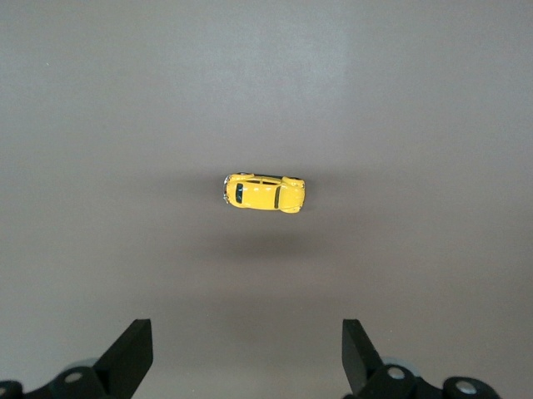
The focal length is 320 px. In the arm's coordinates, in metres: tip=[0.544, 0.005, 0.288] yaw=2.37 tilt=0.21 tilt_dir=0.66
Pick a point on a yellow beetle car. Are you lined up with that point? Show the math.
Yellow beetle car: pixel (246, 190)
Where the gripper would land: (266, 192)
Error right in the picture ≈ -0.025 m
Error up in the picture ≈ 0.002 m
Picture right, in the arm's axes = (cos(yaw), sin(yaw)) = (cos(2.37), sin(2.37)) = (-0.717, 0.697)
Picture up, in the arm's axes = (-sin(yaw), cos(yaw)) = (-0.697, -0.717)
Move = error right × picture right + error up × picture up = -0.025 × (-0.717, 0.697) + 0.002 × (-0.697, -0.717) = (0.017, -0.019) m
Target = tip + move = (0.544, 0.005) + (0.017, -0.019) = (0.561, -0.014) m
Length of the move = √(0.017² + (-0.019)²) = 0.025 m
Lined up (within 0.02 m)? 0.025 ≥ 0.02, so no
